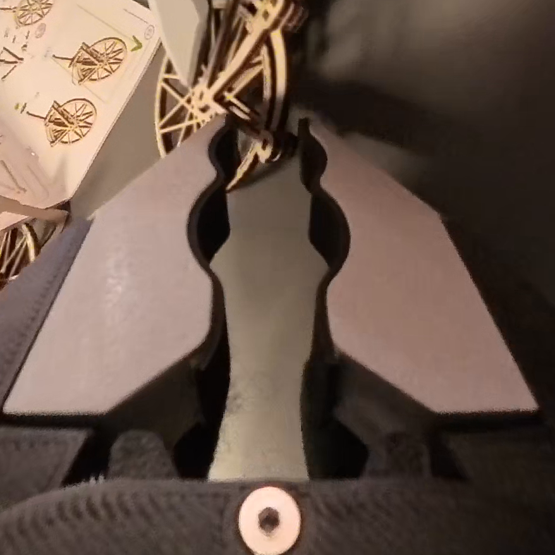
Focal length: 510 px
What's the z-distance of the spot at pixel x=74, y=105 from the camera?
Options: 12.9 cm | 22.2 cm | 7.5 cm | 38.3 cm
22.2 cm
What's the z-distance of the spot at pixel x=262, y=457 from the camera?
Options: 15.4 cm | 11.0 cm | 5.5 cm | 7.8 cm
15.4 cm
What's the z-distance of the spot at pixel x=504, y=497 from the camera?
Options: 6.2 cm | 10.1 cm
6.2 cm
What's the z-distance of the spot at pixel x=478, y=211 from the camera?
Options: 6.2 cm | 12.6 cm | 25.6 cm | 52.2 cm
12.6 cm
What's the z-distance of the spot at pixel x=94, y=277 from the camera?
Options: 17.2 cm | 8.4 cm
8.4 cm
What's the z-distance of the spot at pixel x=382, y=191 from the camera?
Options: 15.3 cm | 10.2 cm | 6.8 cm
10.2 cm
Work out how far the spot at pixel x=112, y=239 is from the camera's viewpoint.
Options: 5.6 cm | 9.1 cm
9.1 cm
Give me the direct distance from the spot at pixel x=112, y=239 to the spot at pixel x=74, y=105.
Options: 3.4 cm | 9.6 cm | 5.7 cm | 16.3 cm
16.3 cm
